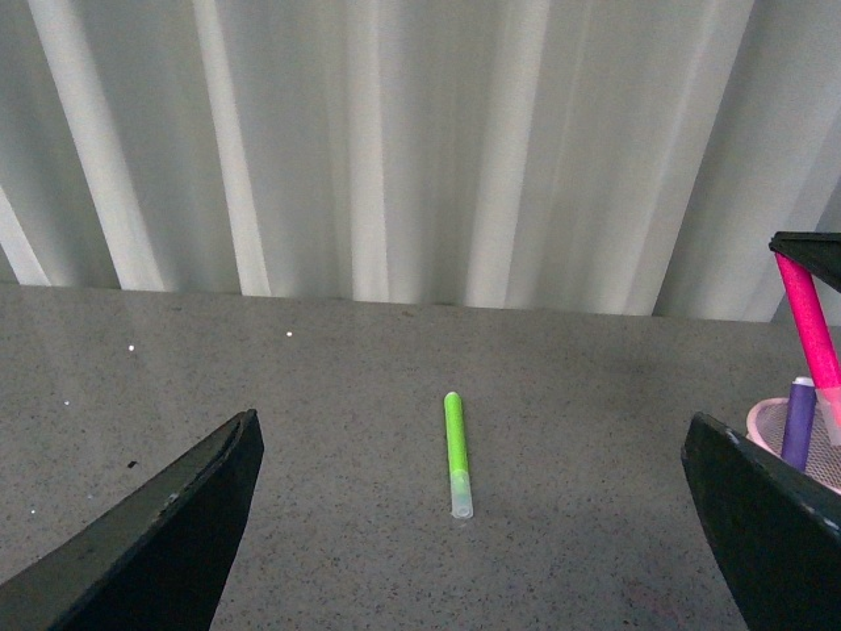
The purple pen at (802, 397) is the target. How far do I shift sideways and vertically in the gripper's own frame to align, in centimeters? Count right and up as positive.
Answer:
26.0, -15.9
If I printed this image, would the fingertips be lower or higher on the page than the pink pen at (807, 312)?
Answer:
lower
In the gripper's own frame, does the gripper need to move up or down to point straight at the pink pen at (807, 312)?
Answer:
down
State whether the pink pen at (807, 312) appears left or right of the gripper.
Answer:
right
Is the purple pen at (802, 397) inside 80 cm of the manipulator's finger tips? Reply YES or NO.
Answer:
YES
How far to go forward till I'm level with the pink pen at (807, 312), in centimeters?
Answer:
18.9
